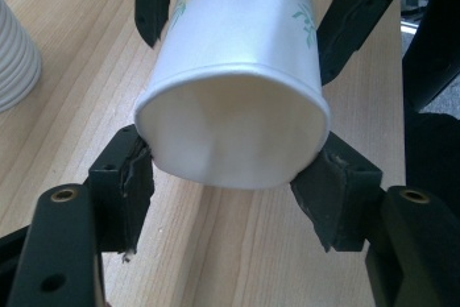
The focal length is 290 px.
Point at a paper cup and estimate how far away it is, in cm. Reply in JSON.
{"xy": [232, 90], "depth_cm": 7.2}
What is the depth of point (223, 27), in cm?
7.2
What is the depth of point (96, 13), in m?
0.22
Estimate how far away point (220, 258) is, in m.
0.15
